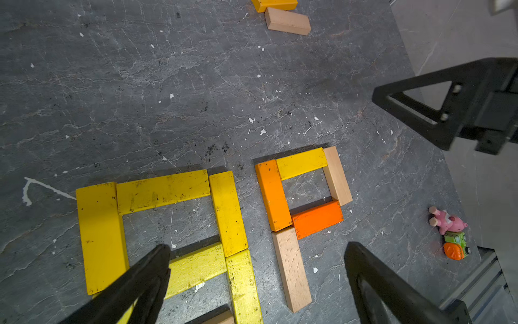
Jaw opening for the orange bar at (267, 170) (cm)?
roughly 3.1 centimetres

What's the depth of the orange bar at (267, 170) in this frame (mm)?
roughly 250 millimetres

